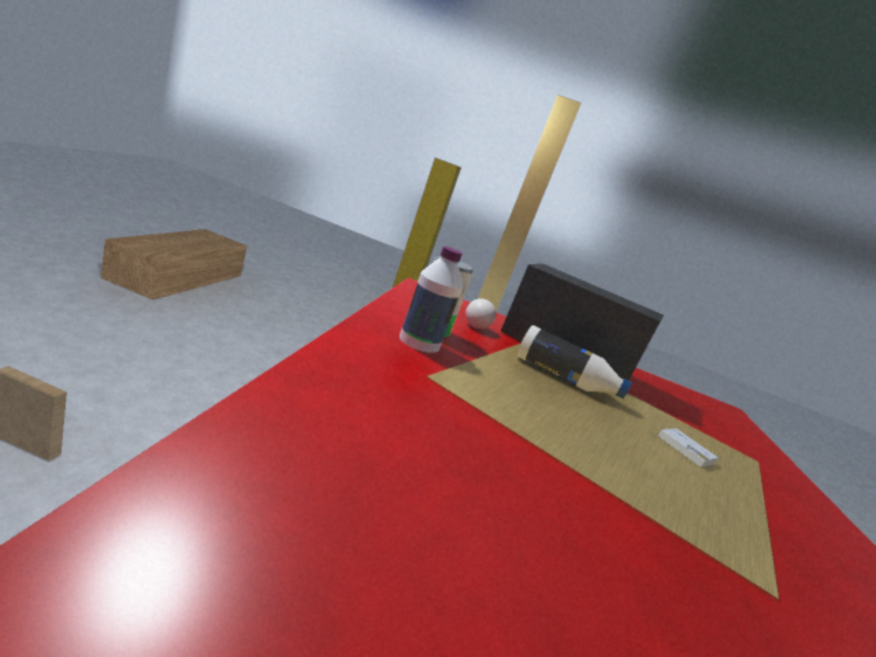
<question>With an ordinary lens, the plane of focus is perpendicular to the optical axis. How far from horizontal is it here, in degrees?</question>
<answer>72</answer>
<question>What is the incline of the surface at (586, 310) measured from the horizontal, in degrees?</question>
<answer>90</answer>
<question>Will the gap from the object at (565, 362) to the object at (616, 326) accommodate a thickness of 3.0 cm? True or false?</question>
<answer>True</answer>
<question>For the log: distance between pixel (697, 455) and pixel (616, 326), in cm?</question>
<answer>24.7</answer>
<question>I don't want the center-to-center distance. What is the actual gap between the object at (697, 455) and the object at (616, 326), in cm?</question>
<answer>12.0</answer>
